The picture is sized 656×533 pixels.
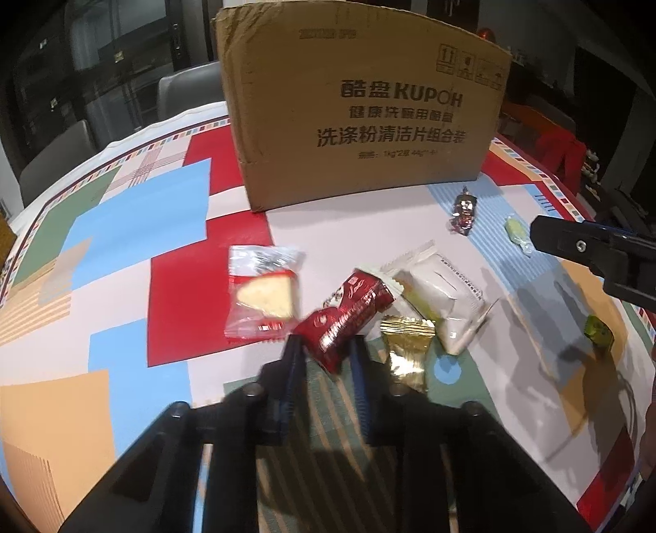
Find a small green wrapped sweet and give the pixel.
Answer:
[599, 330]

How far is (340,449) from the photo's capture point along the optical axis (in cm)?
9.8

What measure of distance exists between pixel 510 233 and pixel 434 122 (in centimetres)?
11.6

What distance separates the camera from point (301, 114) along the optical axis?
0.422 ft

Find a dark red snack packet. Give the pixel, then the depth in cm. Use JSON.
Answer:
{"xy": [345, 322], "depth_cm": 11.6}

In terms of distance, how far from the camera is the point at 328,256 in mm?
163

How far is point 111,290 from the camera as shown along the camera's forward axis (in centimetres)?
14.5

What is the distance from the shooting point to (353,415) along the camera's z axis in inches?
4.23

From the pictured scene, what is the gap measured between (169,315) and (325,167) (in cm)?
14.5

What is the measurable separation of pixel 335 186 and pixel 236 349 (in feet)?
0.44

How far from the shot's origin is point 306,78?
0.11 m

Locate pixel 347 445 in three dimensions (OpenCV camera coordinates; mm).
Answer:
(11, 77, 99)

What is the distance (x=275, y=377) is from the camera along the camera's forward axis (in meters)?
0.09

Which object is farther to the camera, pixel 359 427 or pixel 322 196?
pixel 322 196

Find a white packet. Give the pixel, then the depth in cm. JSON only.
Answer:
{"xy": [439, 295], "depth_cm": 11.7}

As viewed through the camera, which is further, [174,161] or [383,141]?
[174,161]

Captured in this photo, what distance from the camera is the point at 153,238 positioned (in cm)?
17.5

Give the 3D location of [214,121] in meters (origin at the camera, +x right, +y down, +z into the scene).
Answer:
(-0.194, -0.277, 0.350)

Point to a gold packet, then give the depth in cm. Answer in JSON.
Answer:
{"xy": [406, 348], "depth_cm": 11.7}

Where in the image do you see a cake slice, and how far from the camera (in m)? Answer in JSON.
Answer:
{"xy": [265, 293], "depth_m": 0.137}

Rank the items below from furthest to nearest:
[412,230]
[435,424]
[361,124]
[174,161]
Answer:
[174,161] → [412,230] → [361,124] → [435,424]

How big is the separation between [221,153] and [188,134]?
0.493 ft
